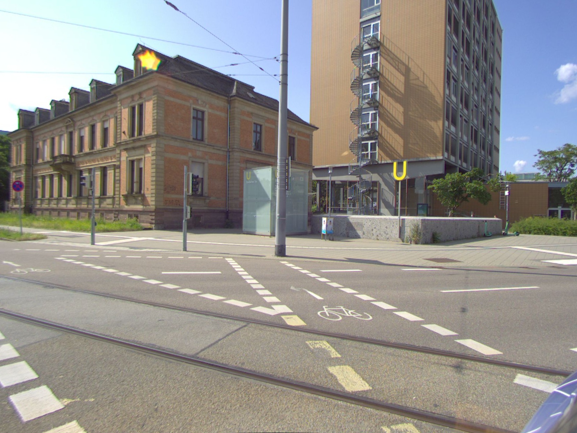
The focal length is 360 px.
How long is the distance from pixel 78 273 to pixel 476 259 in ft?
45.0

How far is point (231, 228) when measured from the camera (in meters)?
28.3

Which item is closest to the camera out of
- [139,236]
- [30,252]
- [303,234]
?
[30,252]

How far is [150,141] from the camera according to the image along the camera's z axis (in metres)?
25.7

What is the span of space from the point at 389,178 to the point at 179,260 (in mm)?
36748

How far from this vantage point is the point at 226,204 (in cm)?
3067

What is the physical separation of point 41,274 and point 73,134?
34119 mm

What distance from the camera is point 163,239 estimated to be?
1814 centimetres

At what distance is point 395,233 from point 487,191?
70.4ft

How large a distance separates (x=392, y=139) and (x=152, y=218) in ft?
98.5

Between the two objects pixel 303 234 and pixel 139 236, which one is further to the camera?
pixel 303 234

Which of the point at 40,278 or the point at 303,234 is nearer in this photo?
the point at 40,278

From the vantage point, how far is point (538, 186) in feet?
127

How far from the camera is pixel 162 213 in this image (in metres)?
25.6

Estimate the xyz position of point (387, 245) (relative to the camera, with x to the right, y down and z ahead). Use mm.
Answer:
(4837, 1377, 17661)

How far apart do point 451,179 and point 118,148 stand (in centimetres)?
3225

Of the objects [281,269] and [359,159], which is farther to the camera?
[359,159]

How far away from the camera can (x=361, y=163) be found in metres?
42.6

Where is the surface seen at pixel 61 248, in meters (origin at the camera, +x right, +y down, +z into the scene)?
(-8.96, 1.21, 13.86)

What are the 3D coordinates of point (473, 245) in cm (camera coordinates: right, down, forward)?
(947, 145, 1867)

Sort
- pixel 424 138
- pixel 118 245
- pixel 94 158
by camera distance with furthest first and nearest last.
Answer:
1. pixel 424 138
2. pixel 94 158
3. pixel 118 245

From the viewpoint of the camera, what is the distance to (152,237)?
18.9 metres

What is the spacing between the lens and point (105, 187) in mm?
32861
